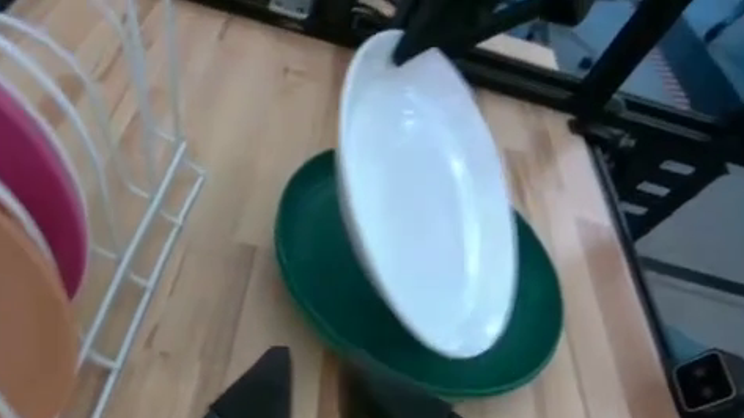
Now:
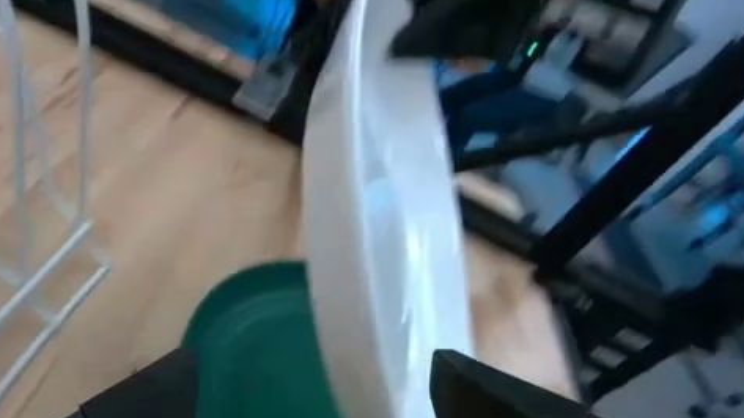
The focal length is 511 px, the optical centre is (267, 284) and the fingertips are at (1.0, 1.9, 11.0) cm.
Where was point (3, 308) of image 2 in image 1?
[149, 215]
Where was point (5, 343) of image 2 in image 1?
[154, 240]
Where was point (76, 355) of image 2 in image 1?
[199, 246]
